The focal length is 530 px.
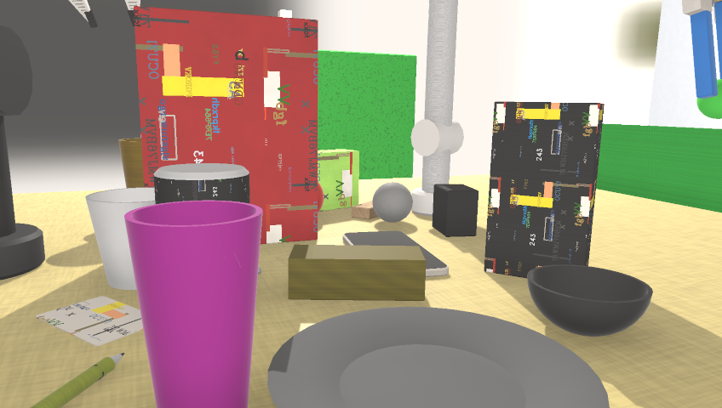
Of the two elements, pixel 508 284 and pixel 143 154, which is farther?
pixel 143 154

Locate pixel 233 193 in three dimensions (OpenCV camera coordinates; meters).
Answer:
(-0.099, -0.008, 0.410)

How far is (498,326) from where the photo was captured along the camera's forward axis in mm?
364

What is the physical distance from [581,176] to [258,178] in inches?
13.37

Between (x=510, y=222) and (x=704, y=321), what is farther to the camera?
(x=510, y=222)

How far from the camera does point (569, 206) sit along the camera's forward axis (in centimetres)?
48.2

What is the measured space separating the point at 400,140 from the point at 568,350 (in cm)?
194.3

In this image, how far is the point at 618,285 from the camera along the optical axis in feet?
1.36

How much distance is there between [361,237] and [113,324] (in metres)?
0.30

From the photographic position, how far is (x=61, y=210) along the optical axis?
0.79m

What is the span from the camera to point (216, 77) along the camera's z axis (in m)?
0.57

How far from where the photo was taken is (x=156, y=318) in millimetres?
246

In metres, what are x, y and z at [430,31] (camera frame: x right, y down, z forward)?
(0.100, -0.250, 0.763)

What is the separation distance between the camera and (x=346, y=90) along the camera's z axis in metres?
2.10

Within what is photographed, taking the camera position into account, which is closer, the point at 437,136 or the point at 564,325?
the point at 564,325

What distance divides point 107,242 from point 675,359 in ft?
1.45

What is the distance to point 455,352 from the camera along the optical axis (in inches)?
13.60

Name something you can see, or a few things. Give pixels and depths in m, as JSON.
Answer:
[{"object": "box", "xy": [541, 184], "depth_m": 0.490}, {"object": "block", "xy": [357, 273], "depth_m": 0.441}, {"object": "bowl", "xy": [592, 287], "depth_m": 0.427}]
